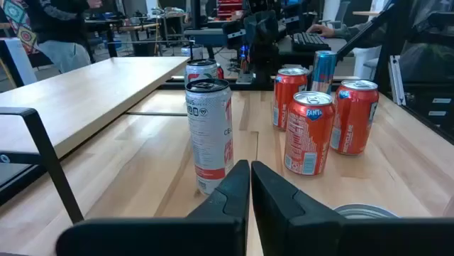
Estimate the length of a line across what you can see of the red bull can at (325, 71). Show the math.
True span: about 4.8 cm
Opposite edges: (313, 70), (333, 73)
Span in the image = sqrt((333 - 313)^2 + (73 - 70)^2) = 20 px
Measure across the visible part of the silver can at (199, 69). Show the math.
True span: about 5.7 cm
Opposite edges: (185, 73), (217, 66)
Span in the image = sqrt((217 - 185)^2 + (73 - 66)^2) = 33 px
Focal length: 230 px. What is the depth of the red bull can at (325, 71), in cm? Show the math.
Depth = focal length * true span / span in the image = 230 * 4.8 / 20 = 55.2 cm
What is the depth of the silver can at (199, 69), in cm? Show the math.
Depth = focal length * true span / span in the image = 230 * 5.7 / 33 = 39.7 cm
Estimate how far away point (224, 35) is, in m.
0.568
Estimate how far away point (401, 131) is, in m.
0.475
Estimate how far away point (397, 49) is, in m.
0.644
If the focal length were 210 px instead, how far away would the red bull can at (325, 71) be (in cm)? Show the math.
Depth = focal length * true span / span in the image = 210 * 4.8 / 20 = 50.4 cm
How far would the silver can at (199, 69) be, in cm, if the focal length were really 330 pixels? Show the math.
Depth = focal length * true span / span in the image = 330 * 5.7 / 33 = 57.0 cm
